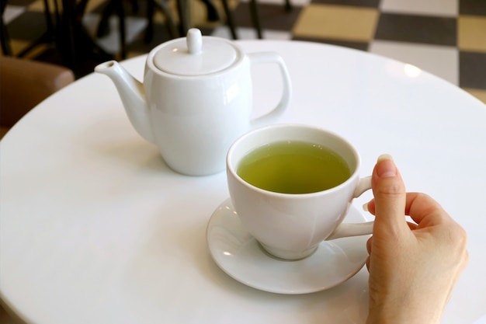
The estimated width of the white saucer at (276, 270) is 0.13 meters.
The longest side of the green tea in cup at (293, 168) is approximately 0.09 meters.
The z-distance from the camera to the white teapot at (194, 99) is 0.78 meters.
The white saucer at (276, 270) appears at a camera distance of 0.71 meters.
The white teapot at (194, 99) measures 0.15 meters across.
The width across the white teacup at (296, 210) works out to 0.11 meters.
